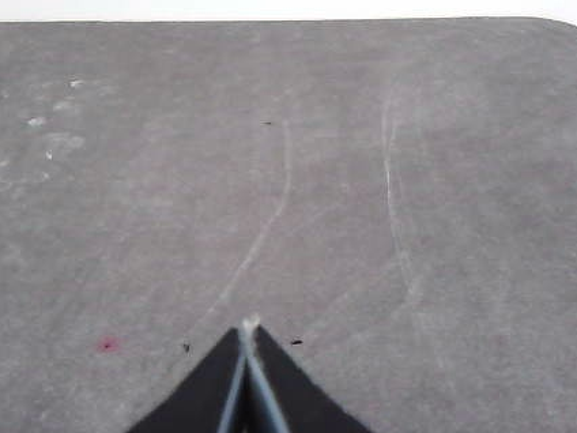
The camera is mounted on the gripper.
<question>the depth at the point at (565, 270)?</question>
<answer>347 mm</answer>
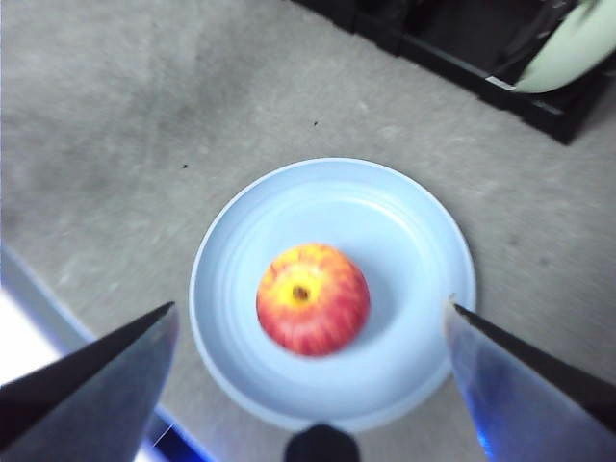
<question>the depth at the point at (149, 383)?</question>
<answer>107 mm</answer>
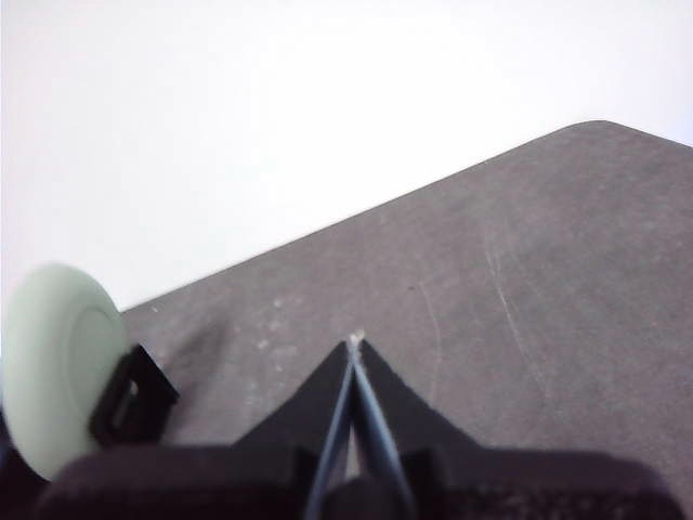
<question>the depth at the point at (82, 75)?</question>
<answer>675 mm</answer>
